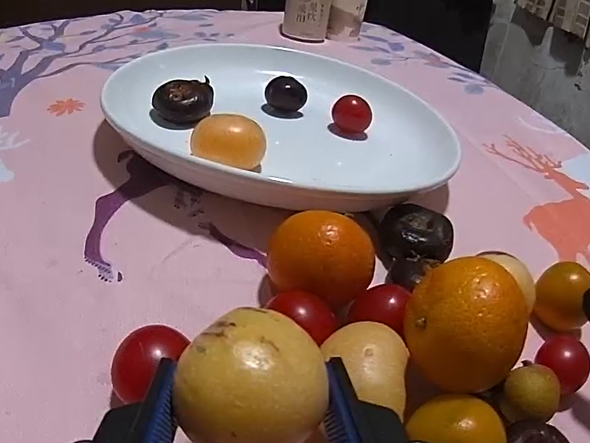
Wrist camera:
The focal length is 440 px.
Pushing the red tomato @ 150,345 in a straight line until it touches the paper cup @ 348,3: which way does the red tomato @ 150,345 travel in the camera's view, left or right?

right

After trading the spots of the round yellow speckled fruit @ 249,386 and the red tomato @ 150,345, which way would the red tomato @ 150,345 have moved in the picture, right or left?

right

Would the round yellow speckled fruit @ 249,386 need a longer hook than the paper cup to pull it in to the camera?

no

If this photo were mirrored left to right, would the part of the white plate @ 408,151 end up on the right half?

no

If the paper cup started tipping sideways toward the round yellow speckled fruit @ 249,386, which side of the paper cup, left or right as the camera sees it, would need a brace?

left

